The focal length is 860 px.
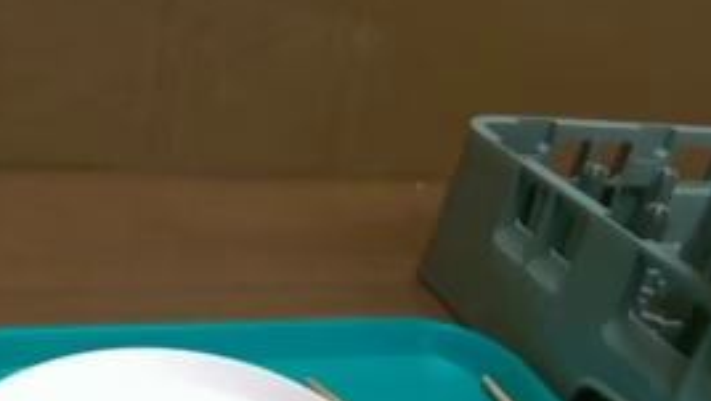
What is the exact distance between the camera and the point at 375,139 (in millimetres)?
693

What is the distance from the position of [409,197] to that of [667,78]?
0.834ft

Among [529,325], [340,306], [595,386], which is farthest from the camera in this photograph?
[340,306]

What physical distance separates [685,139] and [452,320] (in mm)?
216

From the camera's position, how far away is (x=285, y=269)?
0.536 m

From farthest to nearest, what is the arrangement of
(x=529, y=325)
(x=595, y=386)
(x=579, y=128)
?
1. (x=579, y=128)
2. (x=529, y=325)
3. (x=595, y=386)

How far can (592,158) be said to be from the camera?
60.8cm

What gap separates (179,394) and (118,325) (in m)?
0.082

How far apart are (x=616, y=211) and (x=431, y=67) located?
175 millimetres

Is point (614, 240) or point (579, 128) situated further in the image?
point (579, 128)

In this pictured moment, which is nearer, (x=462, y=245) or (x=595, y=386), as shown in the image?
(x=595, y=386)

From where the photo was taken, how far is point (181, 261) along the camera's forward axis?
1.701 ft

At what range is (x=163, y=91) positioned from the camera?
1.995 feet

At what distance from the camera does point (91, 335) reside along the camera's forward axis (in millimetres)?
392

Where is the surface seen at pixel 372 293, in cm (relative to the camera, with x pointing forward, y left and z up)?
(53.2, -0.9, -5.7)

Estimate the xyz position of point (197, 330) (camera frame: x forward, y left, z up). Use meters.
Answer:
(0.417, 0.078, -0.064)

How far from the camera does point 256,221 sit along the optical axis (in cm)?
59.3

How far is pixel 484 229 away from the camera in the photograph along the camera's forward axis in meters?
0.518

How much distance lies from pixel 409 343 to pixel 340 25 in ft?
0.879

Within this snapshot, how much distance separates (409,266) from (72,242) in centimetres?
21.9

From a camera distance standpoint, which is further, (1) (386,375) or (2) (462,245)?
(2) (462,245)

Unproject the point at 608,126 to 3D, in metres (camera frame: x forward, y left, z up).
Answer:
(0.592, -0.160, 0.046)

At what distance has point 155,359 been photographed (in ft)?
1.239
